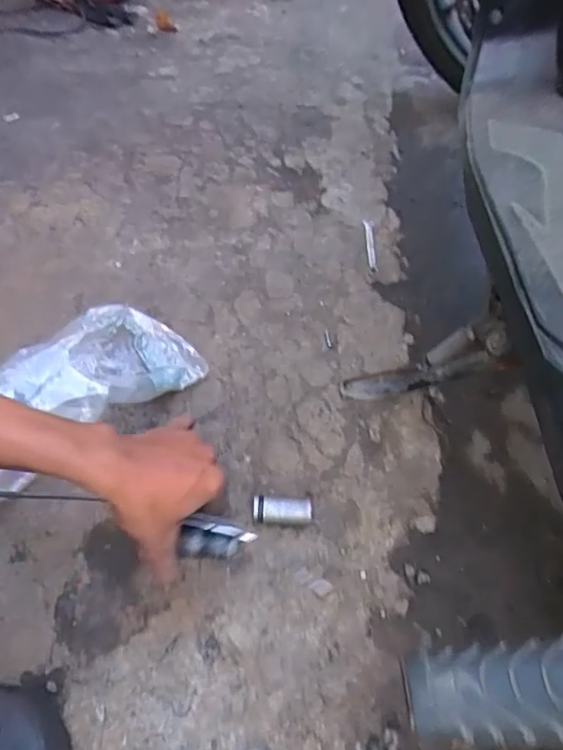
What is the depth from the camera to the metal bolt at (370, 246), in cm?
76.7
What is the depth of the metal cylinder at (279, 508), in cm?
53.5
